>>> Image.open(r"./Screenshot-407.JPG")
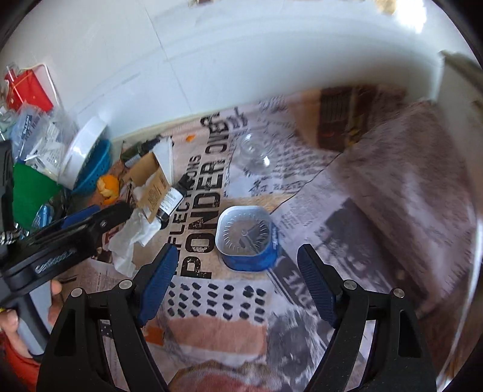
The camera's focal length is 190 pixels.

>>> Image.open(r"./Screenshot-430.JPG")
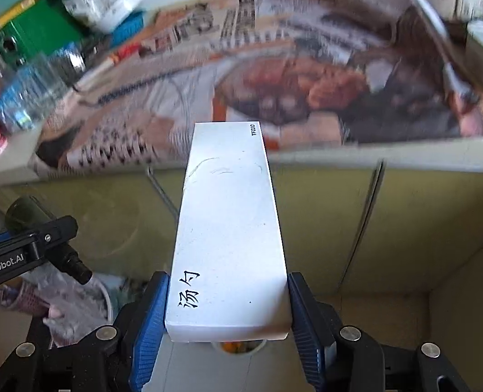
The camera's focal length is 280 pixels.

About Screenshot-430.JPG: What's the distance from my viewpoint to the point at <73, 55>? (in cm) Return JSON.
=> {"answer_cm": 44.7}
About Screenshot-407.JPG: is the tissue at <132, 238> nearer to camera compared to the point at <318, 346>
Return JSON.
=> {"answer": false}
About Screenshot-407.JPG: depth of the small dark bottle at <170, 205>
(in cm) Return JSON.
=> {"answer_cm": 23.4}
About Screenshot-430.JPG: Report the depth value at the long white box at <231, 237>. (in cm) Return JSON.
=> {"answer_cm": 12.7}
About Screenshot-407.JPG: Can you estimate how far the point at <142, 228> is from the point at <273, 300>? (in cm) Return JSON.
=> {"answer_cm": 18.6}
